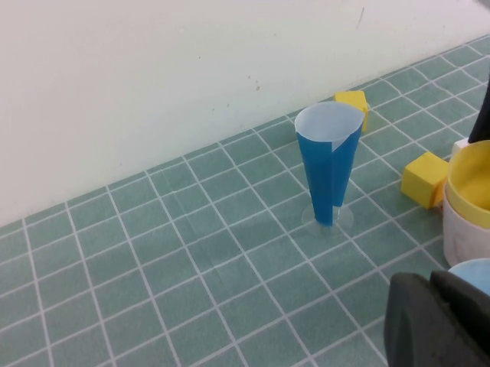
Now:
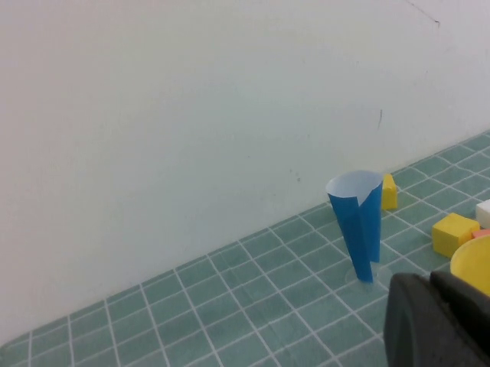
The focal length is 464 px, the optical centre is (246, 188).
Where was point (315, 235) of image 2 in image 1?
[271, 157]
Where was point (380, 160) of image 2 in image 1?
[352, 70]
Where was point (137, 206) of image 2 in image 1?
[58, 115]
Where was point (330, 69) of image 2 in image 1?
out of view
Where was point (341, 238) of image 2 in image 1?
[300, 164]
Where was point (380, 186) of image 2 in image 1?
[358, 129]
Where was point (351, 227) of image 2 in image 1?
[318, 172]
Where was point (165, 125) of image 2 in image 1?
[92, 13]
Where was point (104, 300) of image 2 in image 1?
[22, 220]
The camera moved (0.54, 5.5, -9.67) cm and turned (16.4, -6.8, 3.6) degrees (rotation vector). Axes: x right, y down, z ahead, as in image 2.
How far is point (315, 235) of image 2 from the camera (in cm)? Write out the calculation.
Match in image 1: (271, 157)
Lens distortion: small
Without the rotation = (271, 157) rotated by (-16.4, 6.8, -3.6) degrees = (331, 289)
Disparity in y = 289 - 235 = 54 px
Pixels from centre = 289 - 188 = 101 px
Depth = (focal length * move down - pixels from centre * move ahead) / disparity = (464 * 5.5 - 101 * (-9.67)) / 54 = (2552 - (-976.67)) / 54 = 3528.67 / 54 = 65.3 cm
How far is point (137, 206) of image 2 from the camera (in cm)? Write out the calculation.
Match in image 1: (58, 115)
Lens distortion: small
Without the rotation = (58, 115) rotated by (-16.4, 6.8, -3.6) degrees = (120, 259)
Disparity in y = 259 - 206 = 53 px
Pixels from centre = 259 - 188 = 71 px
Depth = (focal length * move down - pixels from centre * move ahead) / disparity = (464 * 5.5 - 71 * (-9.67)) / 53 = (2552 - (-686.57)) / 53 = 3238.57 / 53 = 61.1 cm
